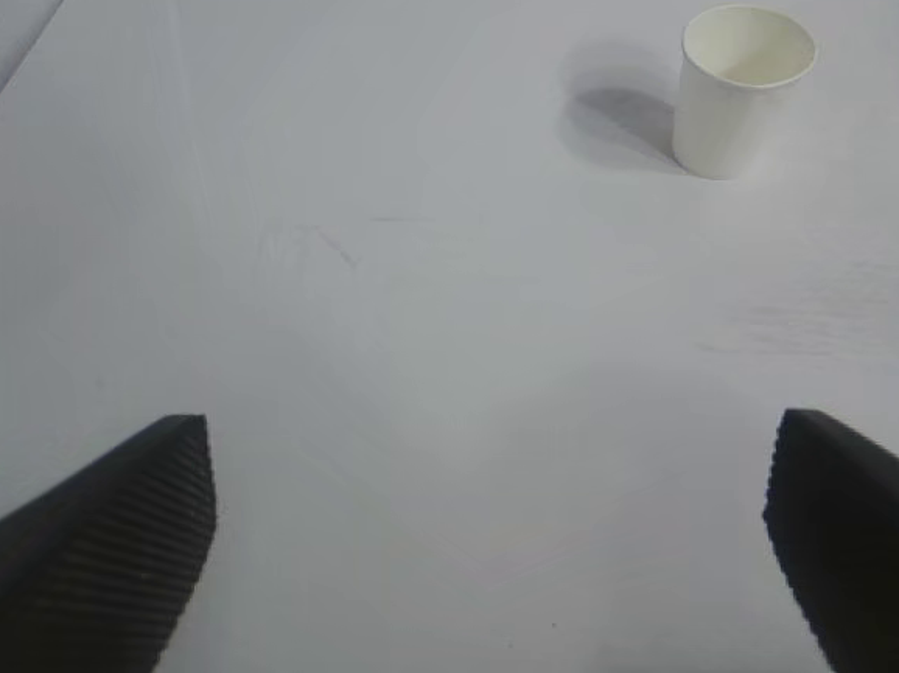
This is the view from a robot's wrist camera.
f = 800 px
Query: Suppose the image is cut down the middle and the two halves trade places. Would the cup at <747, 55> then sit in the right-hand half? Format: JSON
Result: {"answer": "no"}
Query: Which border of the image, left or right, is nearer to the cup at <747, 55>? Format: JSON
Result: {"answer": "right"}
